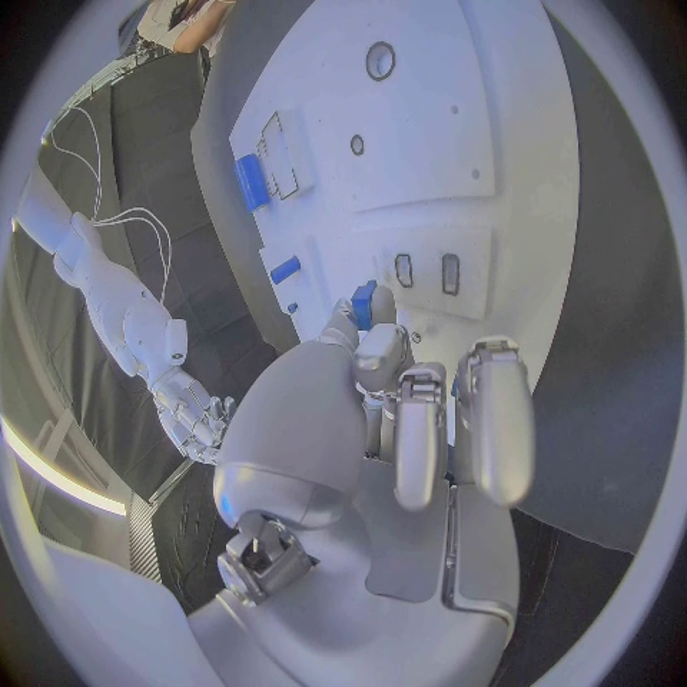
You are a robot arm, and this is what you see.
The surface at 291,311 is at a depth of 11.8 in.
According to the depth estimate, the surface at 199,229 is 29.9 in from the camera.
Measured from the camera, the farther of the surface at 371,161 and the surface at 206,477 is the surface at 206,477.
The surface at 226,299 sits 39.3 in from the camera.
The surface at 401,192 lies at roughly 4.4 in from the camera.
